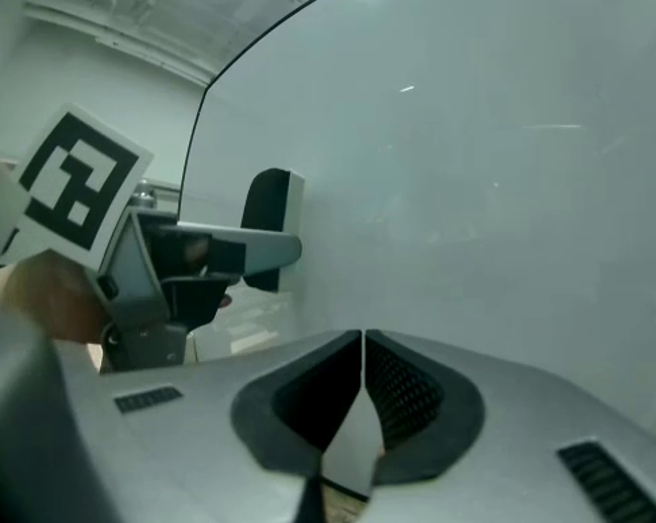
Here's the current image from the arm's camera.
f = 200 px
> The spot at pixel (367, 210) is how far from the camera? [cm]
The spot at pixel (367, 210) has a depth from the camera of 17.4cm.
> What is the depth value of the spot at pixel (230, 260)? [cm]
The distance between the lens and the spot at pixel (230, 260) is 12.3cm.
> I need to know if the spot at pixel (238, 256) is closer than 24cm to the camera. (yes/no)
yes
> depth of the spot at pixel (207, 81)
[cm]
From the viewpoint of this photo, the spot at pixel (207, 81) is 129.3cm away.
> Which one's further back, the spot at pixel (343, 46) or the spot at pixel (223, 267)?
Of the pair the spot at pixel (343, 46) and the spot at pixel (223, 267), the one farther out is the spot at pixel (343, 46).
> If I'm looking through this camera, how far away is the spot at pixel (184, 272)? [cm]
Seen from the camera, the spot at pixel (184, 272) lies at a depth of 10.9cm.
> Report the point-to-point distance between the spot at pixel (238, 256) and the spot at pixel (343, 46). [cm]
The spot at pixel (238, 256) and the spot at pixel (343, 46) sit about 28.4cm from each other.
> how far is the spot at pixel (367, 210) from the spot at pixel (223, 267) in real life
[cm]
Taking depth into account, the spot at pixel (223, 267) and the spot at pixel (367, 210) are 12.2cm apart.
